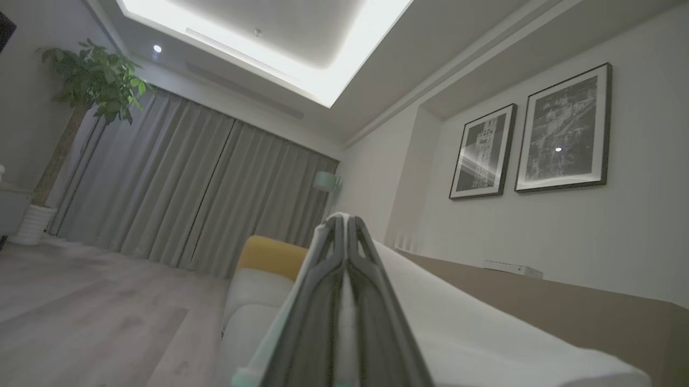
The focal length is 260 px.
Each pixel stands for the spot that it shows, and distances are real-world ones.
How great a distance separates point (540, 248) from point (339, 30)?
2.169 meters

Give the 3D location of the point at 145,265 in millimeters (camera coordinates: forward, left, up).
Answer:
(2739, 2106, -653)

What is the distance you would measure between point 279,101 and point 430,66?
1.973 metres

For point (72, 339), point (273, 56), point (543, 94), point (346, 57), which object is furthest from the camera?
point (273, 56)

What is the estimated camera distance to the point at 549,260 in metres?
1.172

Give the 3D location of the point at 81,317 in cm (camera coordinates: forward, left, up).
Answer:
(138.0, 145.2, -62.8)

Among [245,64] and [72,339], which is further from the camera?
[245,64]

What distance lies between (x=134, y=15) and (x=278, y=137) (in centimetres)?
191.8

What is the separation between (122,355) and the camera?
119.0 cm

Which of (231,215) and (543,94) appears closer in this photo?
(543,94)

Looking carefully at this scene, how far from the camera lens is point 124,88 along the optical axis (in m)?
2.472

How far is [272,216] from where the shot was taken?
3.625m

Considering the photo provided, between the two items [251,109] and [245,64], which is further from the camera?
[251,109]

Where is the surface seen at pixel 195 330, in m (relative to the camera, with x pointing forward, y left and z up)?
(1.679, 0.962, -0.823)

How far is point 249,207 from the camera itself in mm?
3514

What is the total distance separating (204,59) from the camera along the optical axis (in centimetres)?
292.1

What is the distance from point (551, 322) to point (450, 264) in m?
0.530

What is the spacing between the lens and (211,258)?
10.819 ft

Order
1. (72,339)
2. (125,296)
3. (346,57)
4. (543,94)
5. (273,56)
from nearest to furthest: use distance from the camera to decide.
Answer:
(72,339)
(543,94)
(125,296)
(346,57)
(273,56)

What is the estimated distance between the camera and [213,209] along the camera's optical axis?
334.6 centimetres

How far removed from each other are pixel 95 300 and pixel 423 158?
8.456ft

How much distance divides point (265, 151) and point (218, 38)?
1401 millimetres

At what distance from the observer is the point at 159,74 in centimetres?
317.2
